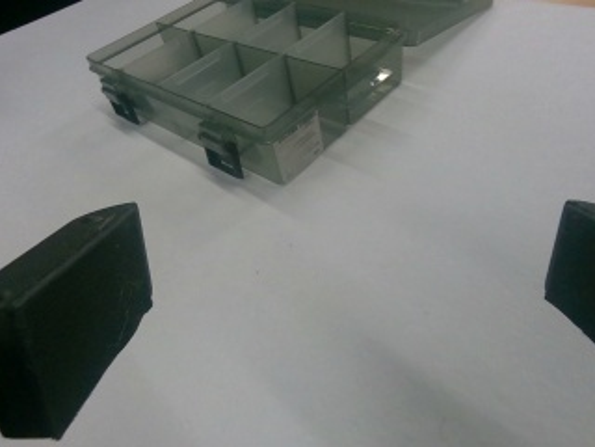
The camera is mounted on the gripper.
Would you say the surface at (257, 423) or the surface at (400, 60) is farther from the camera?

the surface at (400, 60)

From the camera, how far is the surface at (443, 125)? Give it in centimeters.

roughly 24.2 centimetres

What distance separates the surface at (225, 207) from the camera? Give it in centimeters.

roughly 22.9 centimetres

